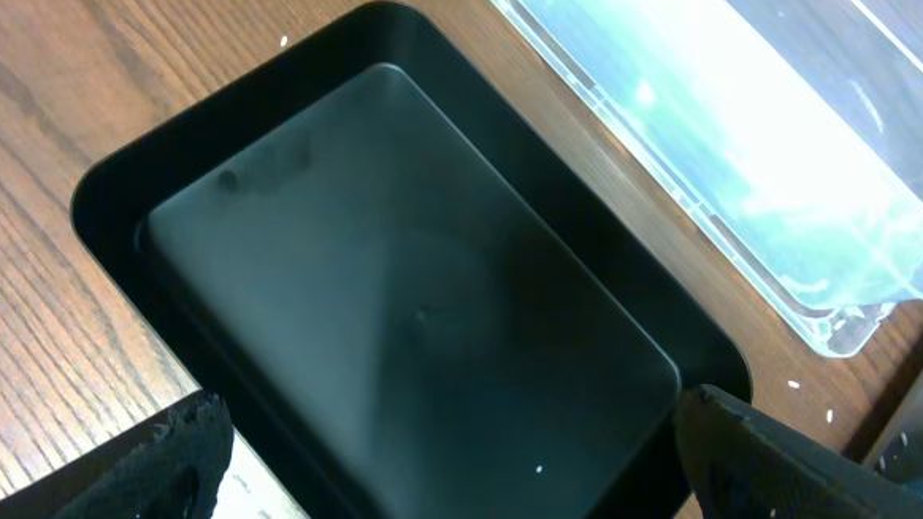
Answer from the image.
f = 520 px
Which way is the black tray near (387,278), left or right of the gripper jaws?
Left
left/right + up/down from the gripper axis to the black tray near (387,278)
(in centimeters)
3.0 cm to the left, 6.1 cm down
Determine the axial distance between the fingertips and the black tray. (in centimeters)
15.1 cm
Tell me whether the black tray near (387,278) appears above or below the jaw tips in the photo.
Above
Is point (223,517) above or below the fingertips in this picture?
Below
